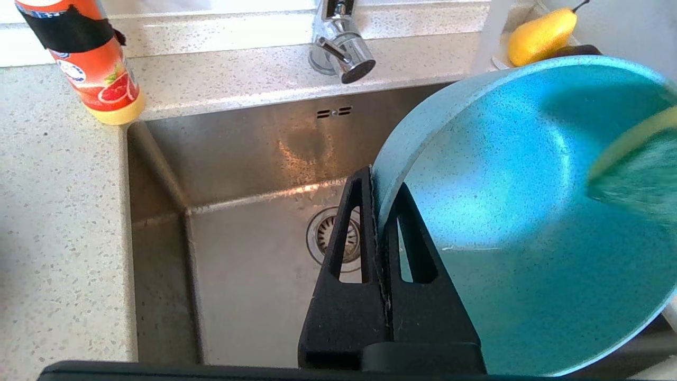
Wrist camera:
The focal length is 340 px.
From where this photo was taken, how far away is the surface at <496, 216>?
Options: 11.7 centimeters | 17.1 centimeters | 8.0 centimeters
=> 17.1 centimeters
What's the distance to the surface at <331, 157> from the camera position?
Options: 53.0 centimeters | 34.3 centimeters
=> 53.0 centimeters
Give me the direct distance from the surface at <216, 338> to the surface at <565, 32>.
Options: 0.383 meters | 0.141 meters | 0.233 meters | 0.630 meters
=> 0.630 meters
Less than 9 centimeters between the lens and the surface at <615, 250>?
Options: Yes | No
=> No
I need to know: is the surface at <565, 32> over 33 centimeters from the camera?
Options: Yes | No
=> Yes
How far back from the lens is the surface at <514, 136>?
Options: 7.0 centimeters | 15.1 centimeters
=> 15.1 centimeters
